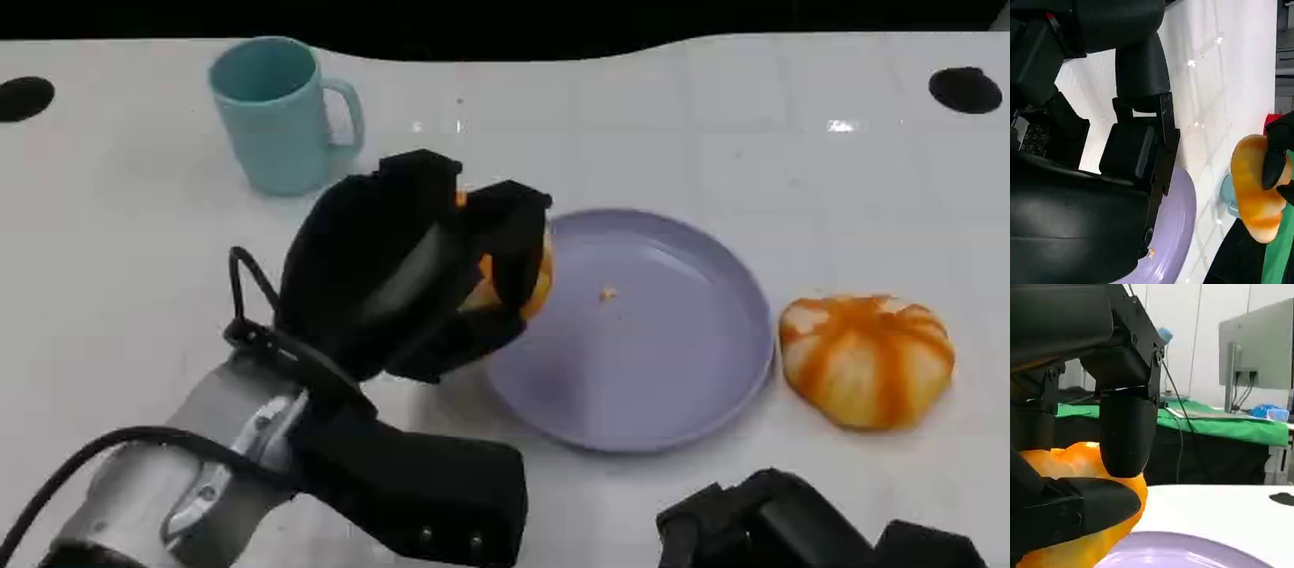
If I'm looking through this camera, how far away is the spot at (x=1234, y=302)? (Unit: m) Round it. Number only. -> 2.3
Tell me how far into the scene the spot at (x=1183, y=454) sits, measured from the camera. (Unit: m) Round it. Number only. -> 0.9
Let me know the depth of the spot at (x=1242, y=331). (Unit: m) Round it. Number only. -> 1.5
